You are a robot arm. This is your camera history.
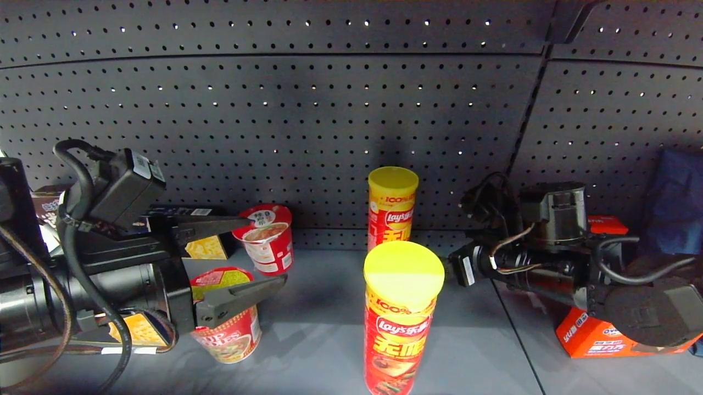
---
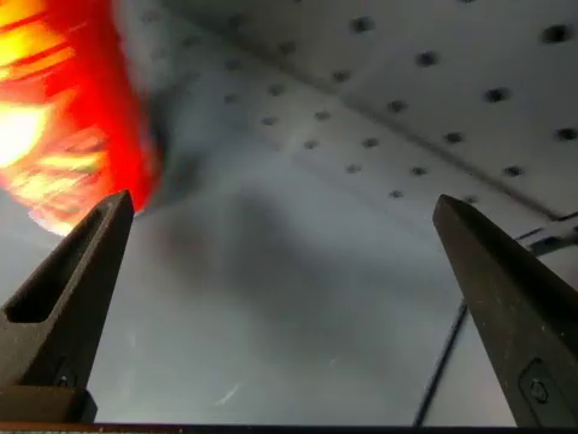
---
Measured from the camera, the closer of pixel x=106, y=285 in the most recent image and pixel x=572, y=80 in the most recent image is pixel x=106, y=285 in the most recent image.
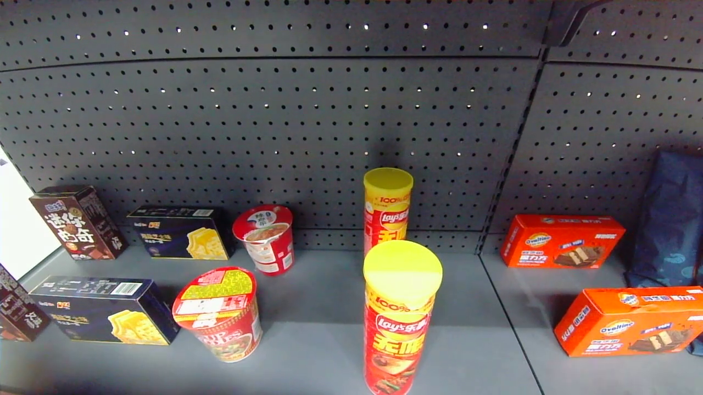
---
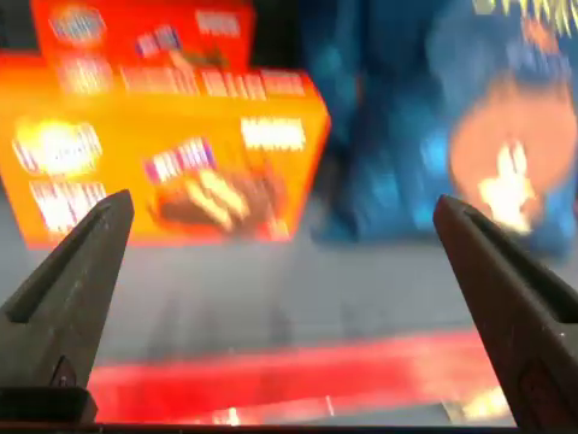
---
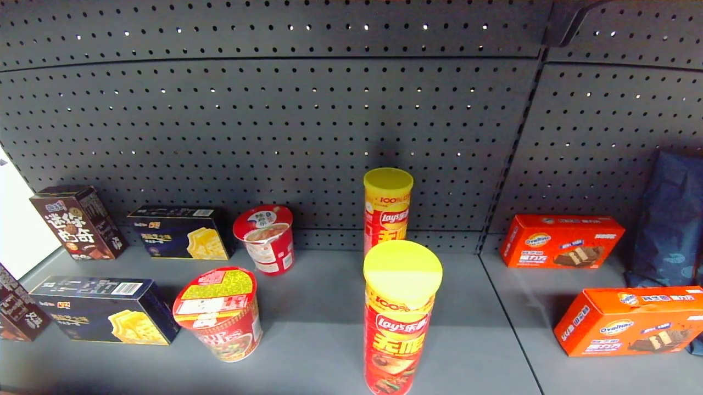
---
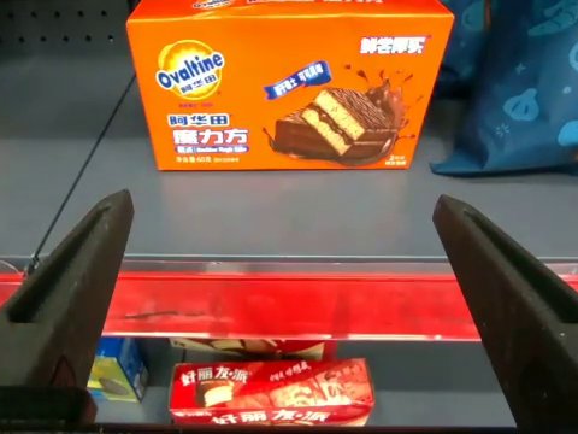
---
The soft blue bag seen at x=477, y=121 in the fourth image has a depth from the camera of 24.6 cm.
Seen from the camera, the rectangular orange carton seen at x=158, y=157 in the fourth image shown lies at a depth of 22.1 cm.
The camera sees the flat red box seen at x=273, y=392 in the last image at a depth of 47.3 cm.
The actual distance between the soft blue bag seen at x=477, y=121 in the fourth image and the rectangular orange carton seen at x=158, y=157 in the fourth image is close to 19.2 cm.
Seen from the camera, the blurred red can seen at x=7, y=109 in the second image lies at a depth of 10.6 cm.
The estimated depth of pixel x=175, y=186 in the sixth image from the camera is 26.5 cm.
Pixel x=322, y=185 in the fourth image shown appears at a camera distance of 34.7 cm.
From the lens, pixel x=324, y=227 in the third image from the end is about 30.3 cm away.
